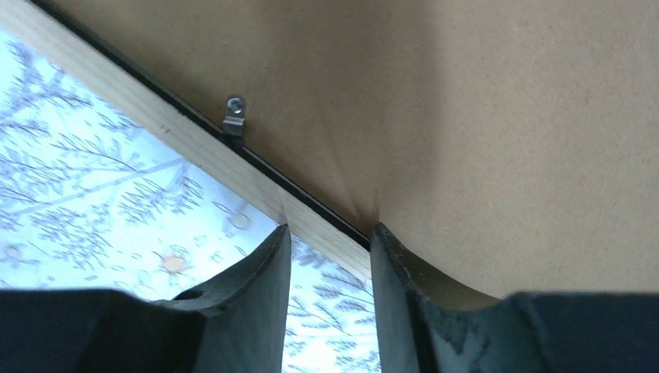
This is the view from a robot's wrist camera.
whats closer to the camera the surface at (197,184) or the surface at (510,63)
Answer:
surface at (510,63)
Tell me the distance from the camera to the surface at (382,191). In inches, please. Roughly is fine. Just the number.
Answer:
6
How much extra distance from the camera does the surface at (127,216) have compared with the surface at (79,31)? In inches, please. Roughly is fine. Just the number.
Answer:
2
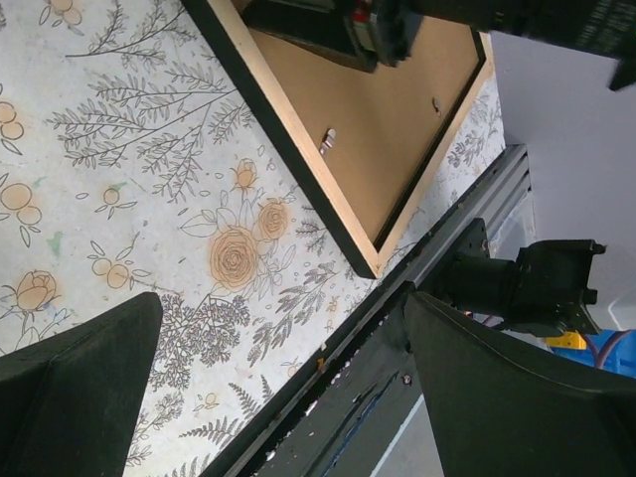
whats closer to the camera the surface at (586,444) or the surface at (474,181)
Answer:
surface at (586,444)
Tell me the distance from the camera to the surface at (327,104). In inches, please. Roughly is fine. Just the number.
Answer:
13
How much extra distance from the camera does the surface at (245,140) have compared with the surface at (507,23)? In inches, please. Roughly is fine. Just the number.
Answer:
3
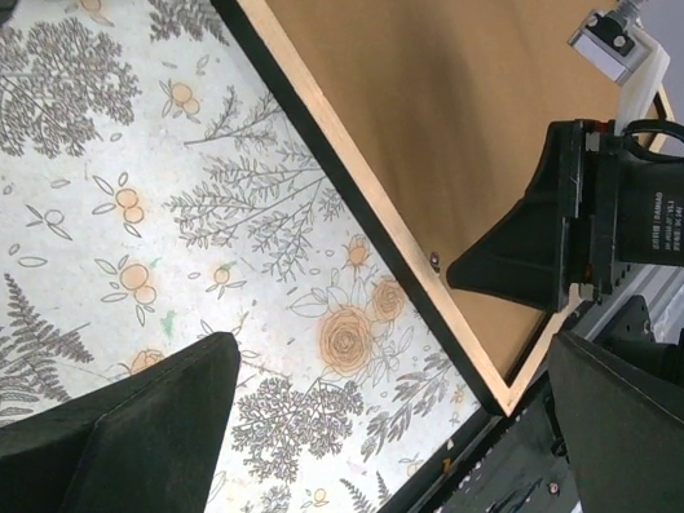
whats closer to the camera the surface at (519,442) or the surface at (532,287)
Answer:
surface at (532,287)
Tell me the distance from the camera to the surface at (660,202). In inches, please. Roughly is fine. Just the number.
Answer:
10
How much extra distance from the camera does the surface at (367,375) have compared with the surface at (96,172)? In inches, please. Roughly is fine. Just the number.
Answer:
3
